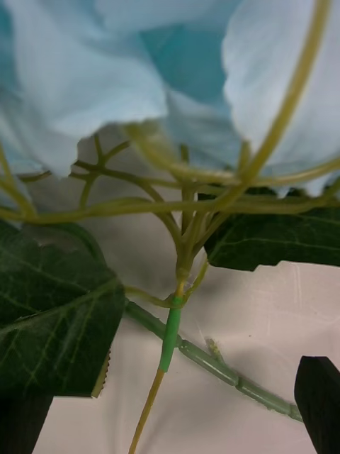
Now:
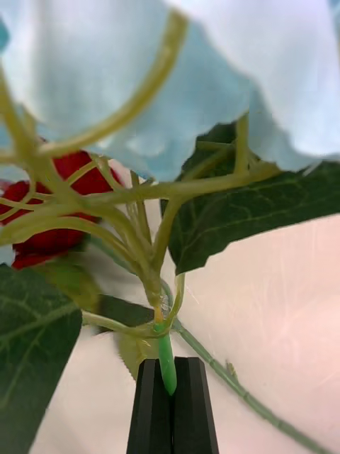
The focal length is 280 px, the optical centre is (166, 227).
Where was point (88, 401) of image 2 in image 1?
out of view
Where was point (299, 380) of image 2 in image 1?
[302, 322]
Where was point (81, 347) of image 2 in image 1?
out of view
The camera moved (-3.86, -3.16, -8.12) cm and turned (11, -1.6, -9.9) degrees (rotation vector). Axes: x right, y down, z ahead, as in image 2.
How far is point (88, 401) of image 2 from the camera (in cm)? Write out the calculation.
Same point in image 1: out of view, so can't triangulate
Depth by eye ~ 20.0 cm
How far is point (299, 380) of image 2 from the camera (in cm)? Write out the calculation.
Same point in image 1: (302, 322)
Lens distortion: small
Without the rotation = (302, 322) rotated by (-11, 1.6, 9.9) degrees = (301, 415)
Disparity in y = 415 - 380 = 35 px
Pixels from centre = 415 - 227 = 188 px
Depth = (focal length * move down - pixels from centre * move ahead) / disparity = (280 * (-3.16) - 188 * (-8.12)) / 35 = (-884.8 - (-1526.56)) / 35 = 641.76 / 35 = 18.3 cm
